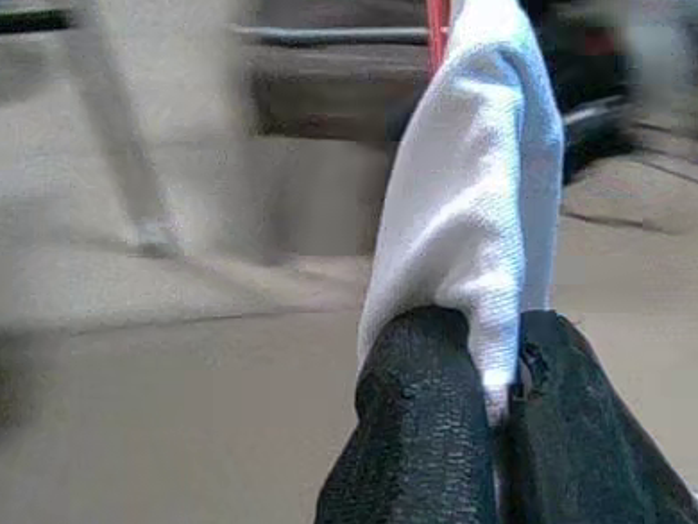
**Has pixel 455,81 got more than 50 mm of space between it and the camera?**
Yes.

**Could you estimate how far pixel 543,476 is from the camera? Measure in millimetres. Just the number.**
60

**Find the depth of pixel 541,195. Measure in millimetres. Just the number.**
98

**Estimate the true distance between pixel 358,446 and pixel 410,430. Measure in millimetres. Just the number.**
7

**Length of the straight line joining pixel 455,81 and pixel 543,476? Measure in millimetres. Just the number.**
45

